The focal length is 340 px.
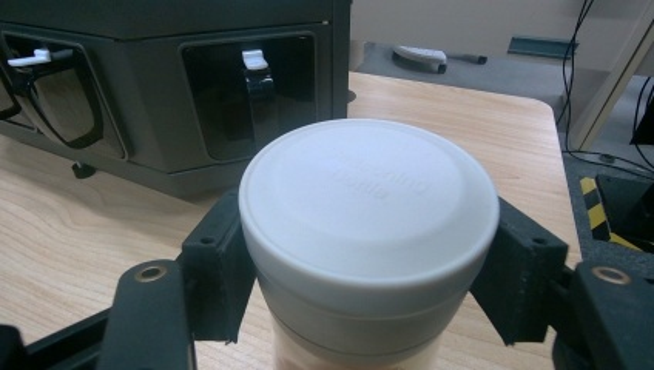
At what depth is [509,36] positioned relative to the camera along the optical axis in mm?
1300

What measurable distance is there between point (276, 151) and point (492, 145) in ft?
1.077

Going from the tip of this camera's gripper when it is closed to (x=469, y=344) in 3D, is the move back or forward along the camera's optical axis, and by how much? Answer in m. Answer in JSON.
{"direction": "forward", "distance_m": 0.078}

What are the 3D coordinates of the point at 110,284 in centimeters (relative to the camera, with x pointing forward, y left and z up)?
(22.0, 14.3, -6.6)

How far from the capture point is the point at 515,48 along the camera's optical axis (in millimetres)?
1315

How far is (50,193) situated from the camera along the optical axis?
0.302 metres

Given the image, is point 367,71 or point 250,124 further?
point 367,71

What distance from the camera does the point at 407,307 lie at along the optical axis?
6.1 centimetres

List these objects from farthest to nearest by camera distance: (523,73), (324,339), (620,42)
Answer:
(523,73)
(620,42)
(324,339)

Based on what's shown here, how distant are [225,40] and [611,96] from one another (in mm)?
1576

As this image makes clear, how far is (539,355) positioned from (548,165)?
0.205 meters

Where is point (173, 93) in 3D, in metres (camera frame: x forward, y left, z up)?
(0.203, 0.093, 0.056)

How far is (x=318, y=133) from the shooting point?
95 mm

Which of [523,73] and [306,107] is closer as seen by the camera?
[306,107]

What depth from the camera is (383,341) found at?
0.224ft

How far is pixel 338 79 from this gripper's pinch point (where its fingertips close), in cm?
13.8

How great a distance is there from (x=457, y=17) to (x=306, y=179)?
1.516 meters

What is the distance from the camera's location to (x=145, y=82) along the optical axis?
19.6 cm

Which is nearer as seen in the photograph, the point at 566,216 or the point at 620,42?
the point at 566,216

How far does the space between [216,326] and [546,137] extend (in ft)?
1.315

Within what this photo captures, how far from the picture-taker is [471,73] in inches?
81.96

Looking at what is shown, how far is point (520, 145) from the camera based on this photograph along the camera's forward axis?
353 mm

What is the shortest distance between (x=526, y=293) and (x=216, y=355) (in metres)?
0.174

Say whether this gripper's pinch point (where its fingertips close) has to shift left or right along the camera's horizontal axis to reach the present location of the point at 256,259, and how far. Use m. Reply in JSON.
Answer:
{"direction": "left", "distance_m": 0.024}

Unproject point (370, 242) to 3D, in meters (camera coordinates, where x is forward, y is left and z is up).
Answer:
(0.065, -0.009, -0.011)

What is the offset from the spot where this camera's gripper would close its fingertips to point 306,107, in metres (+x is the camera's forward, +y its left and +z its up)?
(0.116, 0.023, 0.060)

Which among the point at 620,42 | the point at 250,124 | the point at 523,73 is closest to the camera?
the point at 250,124
